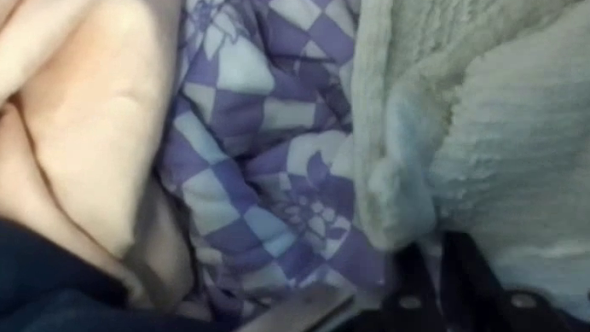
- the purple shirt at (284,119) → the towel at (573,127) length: 7.3 cm
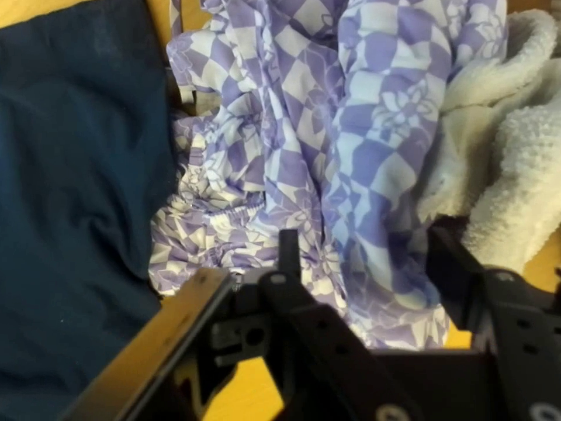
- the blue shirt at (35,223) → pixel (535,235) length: 30.9 cm
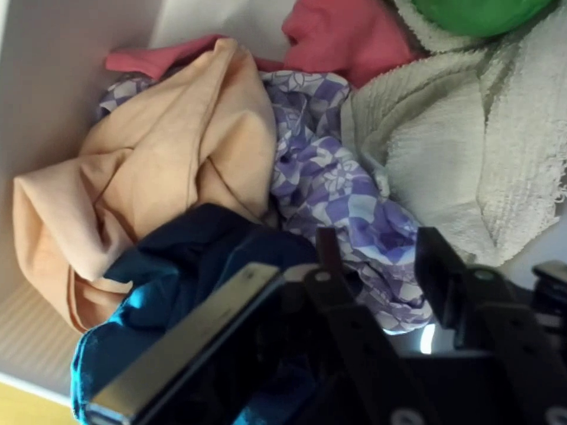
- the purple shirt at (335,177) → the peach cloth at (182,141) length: 8.8 cm
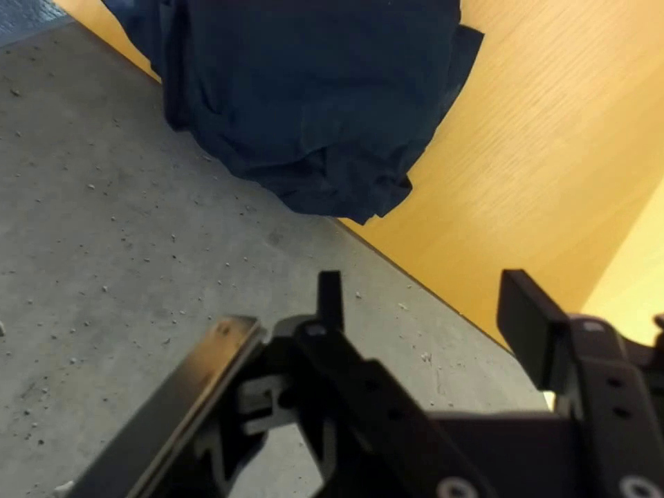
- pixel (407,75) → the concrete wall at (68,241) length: 31.7 cm
